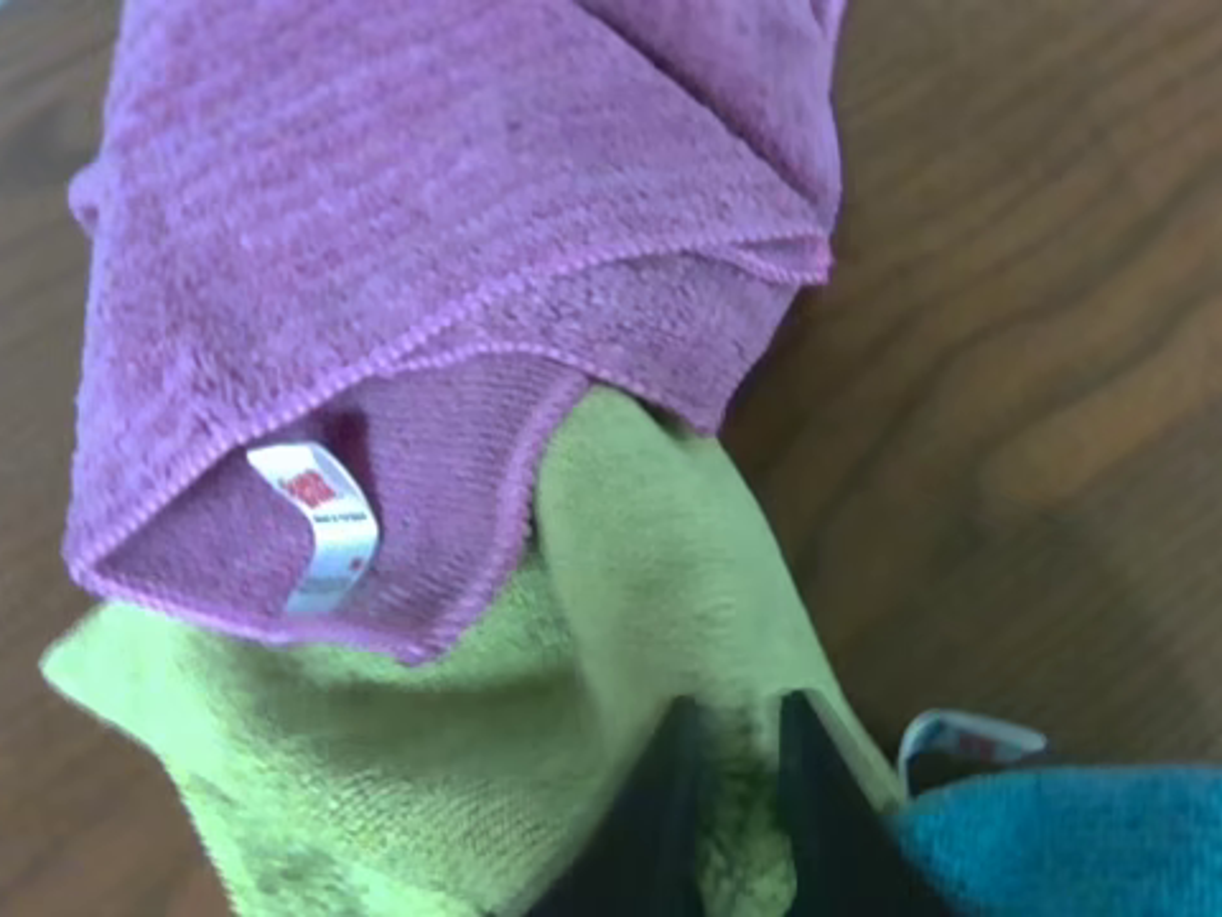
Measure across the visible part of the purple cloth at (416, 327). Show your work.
Real size ≈ 13.7 cm
Endpoints: (88, 323), (773, 333)
Apparent size = √((773 - 88)² + (333 - 323)²) = 685 px
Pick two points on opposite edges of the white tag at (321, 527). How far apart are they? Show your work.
Real size ≈ 3.2 cm
Endpoints: (301, 445), (340, 603)
Apparent size = √((340 - 301)² + (603 - 445)²) = 163 px
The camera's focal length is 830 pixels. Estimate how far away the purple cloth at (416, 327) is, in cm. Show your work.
Distance = focal length · real size / apparent size = 830 · 13.7 / 685 = 16.6 cm
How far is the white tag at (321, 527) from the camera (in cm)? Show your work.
Distance = focal length · real size / apparent size = 830 · 3.2 / 163 = 16.3 cm
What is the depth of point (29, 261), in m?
0.252
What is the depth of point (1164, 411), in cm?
18.9
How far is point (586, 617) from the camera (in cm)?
13.1
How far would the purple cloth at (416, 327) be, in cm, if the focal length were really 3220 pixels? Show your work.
Distance = focal length · real size / apparent size = 3220 · 13.7 / 685 = 64.4 cm
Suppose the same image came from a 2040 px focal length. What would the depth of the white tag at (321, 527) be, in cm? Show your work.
Distance = focal length · real size / apparent size = 2040 · 3.2 / 163 = 40.0 cm
